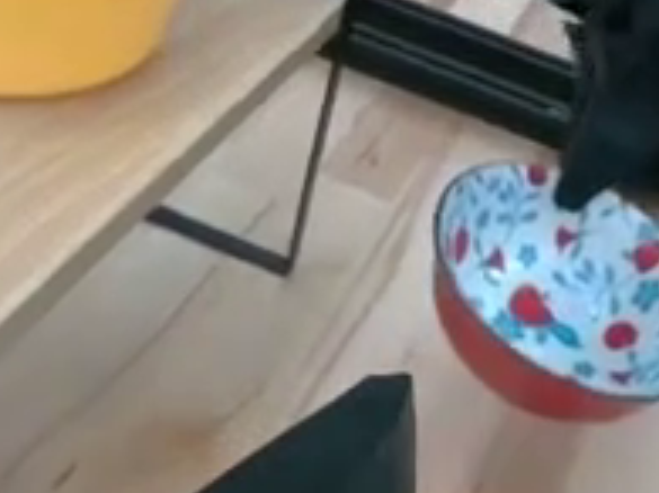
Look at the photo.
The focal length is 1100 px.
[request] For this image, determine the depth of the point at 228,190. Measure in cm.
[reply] 56.8 cm
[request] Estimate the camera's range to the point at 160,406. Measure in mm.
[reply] 458 mm
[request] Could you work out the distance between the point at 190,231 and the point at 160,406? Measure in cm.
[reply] 10.8 cm
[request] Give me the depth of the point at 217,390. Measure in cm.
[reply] 47.0 cm
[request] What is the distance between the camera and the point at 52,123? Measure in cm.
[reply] 34.1 cm
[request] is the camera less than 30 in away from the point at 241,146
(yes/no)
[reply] yes
